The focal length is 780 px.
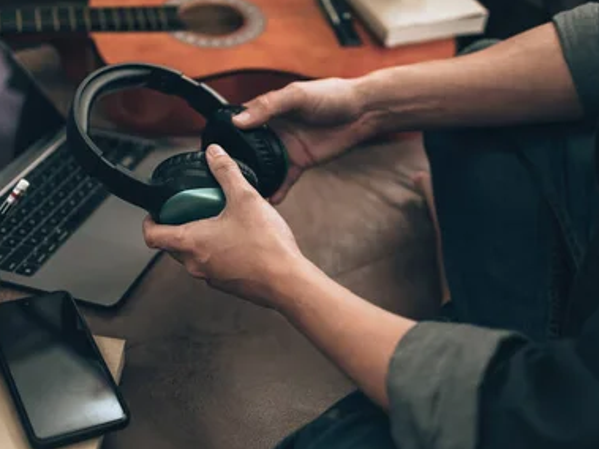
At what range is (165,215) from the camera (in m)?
0.73

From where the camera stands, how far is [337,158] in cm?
106

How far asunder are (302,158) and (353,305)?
1.14 feet

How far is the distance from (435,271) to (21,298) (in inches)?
19.6

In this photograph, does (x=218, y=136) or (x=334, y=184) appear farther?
(x=334, y=184)

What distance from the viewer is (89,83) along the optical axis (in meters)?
0.74

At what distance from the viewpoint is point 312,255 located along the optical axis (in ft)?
3.11

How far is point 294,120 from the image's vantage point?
38.3 inches

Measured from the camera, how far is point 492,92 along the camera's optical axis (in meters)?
0.97

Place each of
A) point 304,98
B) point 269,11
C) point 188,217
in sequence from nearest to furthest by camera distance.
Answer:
1. point 188,217
2. point 304,98
3. point 269,11

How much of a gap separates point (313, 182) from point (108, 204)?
27 centimetres

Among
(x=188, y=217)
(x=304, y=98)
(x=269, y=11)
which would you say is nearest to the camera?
(x=188, y=217)

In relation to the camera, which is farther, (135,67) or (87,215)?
(87,215)

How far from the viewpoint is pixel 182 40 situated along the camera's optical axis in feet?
4.13

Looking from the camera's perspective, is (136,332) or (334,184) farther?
(334,184)

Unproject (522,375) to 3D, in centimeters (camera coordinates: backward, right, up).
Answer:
(-59, 17, -11)

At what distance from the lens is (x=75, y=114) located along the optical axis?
70 centimetres

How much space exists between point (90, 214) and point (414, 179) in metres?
0.44

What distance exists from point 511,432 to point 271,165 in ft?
1.19

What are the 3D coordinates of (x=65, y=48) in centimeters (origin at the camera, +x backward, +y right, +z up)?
(-120, -36, 27)

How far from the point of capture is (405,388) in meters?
0.62

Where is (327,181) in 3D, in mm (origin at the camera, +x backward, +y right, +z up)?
(-1055, 38, 59)

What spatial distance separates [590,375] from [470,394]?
0.30 ft
